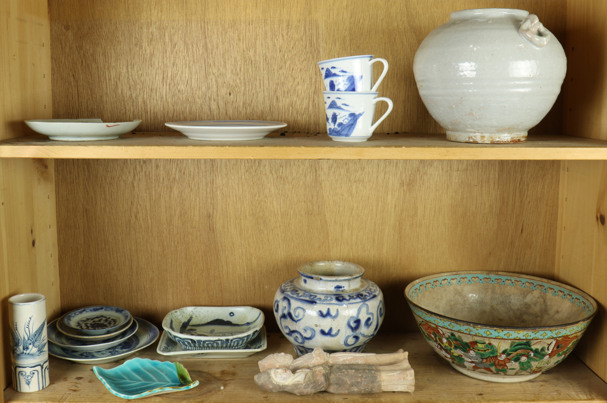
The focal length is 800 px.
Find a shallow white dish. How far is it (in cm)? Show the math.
Pixel: (226, 129)
Opposite edges: (167, 125), (286, 124)
Size in the image = √((286 - 167)² + (125 - 124)²) = 119 px
Actual size ≈ 18.3 cm
Distance from the camera = focal length · actual size / size in the image = 800 · 18.3 / 119 = 123.0 cm
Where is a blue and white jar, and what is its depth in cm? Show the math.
Pixel: (328, 307)
Opposite edges: (273, 309), (383, 306)
Size in the image = √((383 - 273)² + (309 - 306)²) = 110 px
Actual size ≈ 17.8 cm
Distance from the camera = focal length · actual size / size in the image = 800 · 17.8 / 110 = 129.5 cm
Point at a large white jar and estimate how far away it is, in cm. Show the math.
Pixel: (490, 74)
Opposite edges: (418, 89), (565, 59)
Size in the image = √((565 - 418)² + (89 - 59)²) = 150 px
Actual size ≈ 22.4 cm
Distance from the camera = focal length · actual size / size in the image = 800 · 22.4 / 150 = 119.5 cm
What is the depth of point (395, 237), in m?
1.46
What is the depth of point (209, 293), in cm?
147.5
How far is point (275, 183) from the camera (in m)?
1.43
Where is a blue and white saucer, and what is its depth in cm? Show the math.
Pixel: (111, 353)
Opposite edges: (49, 354), (159, 333)
Size in the image = √((159 - 49)² + (354 - 333)²) = 112 px
Actual size ≈ 18.6 cm
Distance from the camera = focal length · actual size / size in the image = 800 · 18.6 / 112 = 132.9 cm
